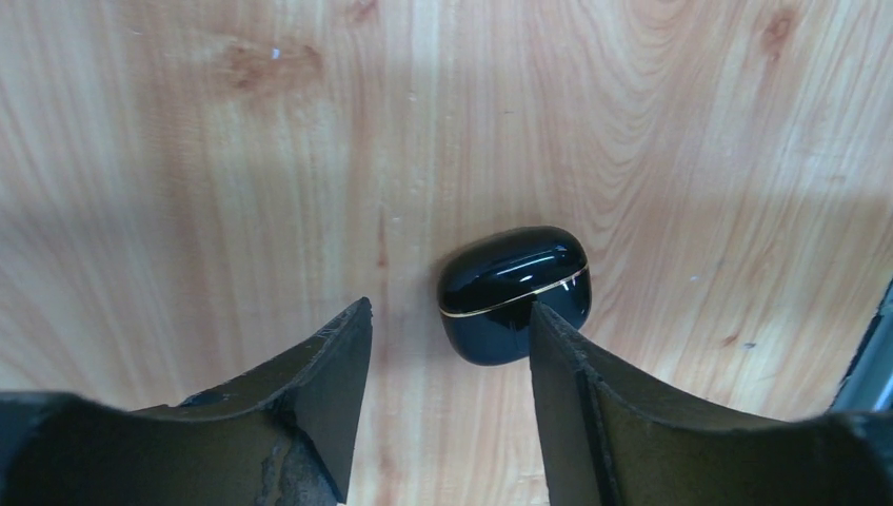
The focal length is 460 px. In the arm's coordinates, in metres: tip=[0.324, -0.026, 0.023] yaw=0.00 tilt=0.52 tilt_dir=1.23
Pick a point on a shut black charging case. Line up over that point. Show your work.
Shut black charging case: pixel (514, 295)
Going straight down, the gripper lands at: (449, 309)
Offset right in the picture ≈ 0.021 m
Offset up in the picture ≈ 0.005 m
Picture right, in the arm's axes = (cos(yaw), sin(yaw)) = (cos(0.00), sin(0.00)) = (1.000, 0.000)
Picture up, in the arm's axes = (-sin(yaw), cos(yaw)) = (0.000, 1.000)
Move = offset right × picture right + offset up × picture up = 0.021 × (1.000, 0.000) + 0.005 × (0.000, 1.000) = (0.021, 0.005) m
Goal = tip + move = (0.324, -0.026) + (0.021, 0.005) = (0.345, -0.021) m
Length of the move = √(0.021² + 0.005²) = 0.022 m
Lined up already (within 0.02 m)? 0.022 ≥ 0.02, so no
